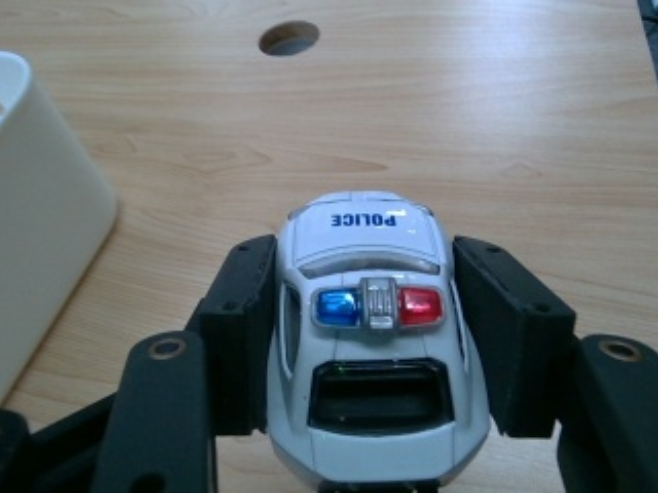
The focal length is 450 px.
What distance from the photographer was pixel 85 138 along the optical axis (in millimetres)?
318

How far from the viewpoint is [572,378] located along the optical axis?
71mm

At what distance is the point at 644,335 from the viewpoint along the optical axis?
0.611 feet

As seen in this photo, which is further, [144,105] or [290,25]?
[290,25]

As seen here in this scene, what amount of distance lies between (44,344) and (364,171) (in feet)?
0.638

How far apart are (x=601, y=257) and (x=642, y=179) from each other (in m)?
0.057

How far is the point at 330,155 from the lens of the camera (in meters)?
0.272

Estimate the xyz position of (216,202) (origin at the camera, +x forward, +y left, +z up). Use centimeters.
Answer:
(26.3, 6.6, 2.6)

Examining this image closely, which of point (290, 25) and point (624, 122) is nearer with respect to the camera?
point (624, 122)

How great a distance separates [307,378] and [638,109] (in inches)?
10.88

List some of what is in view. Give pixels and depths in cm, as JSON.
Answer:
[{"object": "white toy police car", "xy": [369, 339], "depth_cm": 8.0}]

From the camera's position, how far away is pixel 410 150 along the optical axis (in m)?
0.265

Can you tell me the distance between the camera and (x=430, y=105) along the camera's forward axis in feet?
0.934

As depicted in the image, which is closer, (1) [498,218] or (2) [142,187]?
(1) [498,218]

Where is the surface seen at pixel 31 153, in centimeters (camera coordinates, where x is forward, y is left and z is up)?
(19.3, 13.0, 4.1)

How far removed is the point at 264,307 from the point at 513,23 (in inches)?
12.93

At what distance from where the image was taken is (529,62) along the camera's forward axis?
0.295 m

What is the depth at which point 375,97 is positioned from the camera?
0.297 metres
